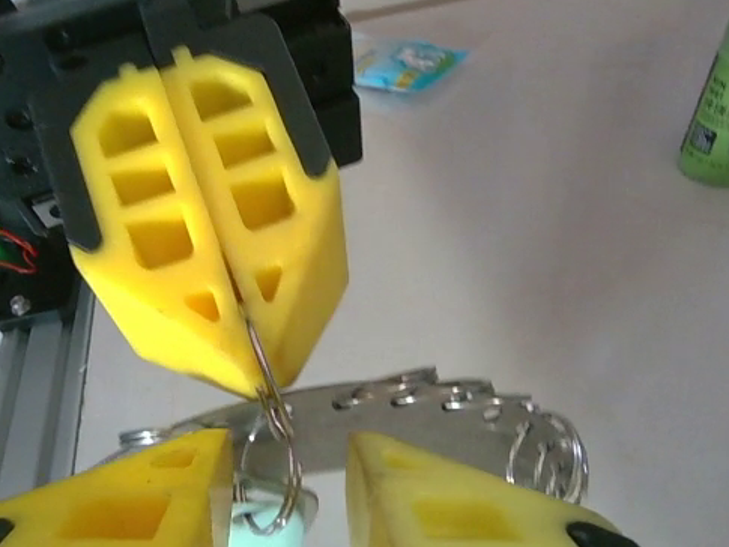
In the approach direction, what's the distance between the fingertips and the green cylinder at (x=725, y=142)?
About 29.5 centimetres

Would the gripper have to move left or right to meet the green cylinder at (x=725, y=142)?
Right

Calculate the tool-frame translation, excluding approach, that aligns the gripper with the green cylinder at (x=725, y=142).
Right by 27.6 centimetres; down by 3.4 centimetres

